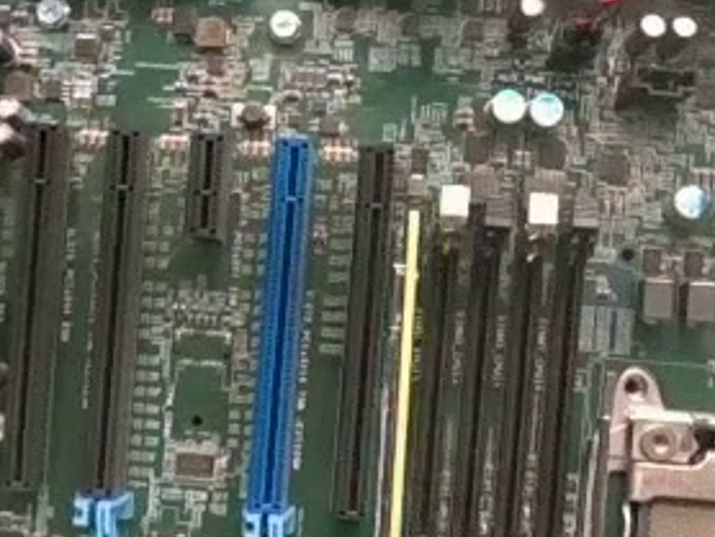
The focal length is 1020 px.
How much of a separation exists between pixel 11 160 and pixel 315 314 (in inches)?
3.39

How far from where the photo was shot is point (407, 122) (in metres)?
0.257

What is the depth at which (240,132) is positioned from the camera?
25.7 centimetres

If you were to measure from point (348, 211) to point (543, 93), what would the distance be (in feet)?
0.179

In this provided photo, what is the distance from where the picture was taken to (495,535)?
245mm

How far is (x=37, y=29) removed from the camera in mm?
258

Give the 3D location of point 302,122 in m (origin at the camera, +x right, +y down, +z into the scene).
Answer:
(-0.014, -0.036, 0.257)

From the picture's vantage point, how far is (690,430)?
247mm

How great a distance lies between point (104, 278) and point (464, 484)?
0.333ft

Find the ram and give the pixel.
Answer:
(399, 476)

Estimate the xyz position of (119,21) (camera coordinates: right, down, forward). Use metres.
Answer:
(-0.060, -0.062, 0.258)

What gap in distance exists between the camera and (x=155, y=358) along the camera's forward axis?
9.90 inches

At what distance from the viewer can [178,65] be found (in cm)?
25.8

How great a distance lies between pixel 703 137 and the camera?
25.6 cm

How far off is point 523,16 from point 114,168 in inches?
4.11
